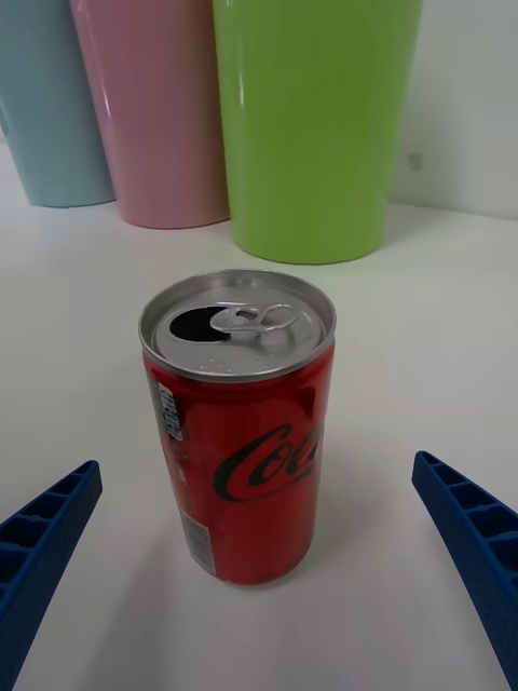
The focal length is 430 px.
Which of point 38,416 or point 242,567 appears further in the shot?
point 38,416

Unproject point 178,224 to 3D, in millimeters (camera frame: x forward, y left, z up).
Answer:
(445, 79, 131)

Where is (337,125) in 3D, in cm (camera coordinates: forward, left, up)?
(30.7, -6.0, 16.2)

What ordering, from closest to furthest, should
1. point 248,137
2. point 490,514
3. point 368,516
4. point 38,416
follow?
point 490,514 → point 368,516 → point 38,416 → point 248,137

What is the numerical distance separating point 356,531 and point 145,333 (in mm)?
120

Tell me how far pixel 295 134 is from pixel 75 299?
0.691 ft

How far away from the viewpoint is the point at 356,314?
0.31 m

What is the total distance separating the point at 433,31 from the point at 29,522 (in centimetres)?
51.2

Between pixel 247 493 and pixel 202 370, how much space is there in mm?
42

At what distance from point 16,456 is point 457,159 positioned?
0.48 m

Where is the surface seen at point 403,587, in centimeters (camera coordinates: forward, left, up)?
(15.3, -5.4, -8.7)

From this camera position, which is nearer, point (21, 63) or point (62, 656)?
point (62, 656)

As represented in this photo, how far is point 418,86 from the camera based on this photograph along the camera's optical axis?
0.43 metres

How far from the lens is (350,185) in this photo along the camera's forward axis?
1.100 feet

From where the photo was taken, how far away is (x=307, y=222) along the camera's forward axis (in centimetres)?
35.1

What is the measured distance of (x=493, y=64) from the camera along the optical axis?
1.279ft

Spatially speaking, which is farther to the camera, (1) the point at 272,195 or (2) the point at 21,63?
(2) the point at 21,63

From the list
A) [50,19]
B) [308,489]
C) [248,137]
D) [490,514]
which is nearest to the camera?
[490,514]

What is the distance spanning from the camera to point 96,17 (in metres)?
0.35

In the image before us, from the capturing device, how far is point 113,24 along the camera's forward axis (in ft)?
1.13

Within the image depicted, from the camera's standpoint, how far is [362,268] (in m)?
0.36

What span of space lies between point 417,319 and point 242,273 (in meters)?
0.20

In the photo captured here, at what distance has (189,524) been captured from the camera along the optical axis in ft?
0.46
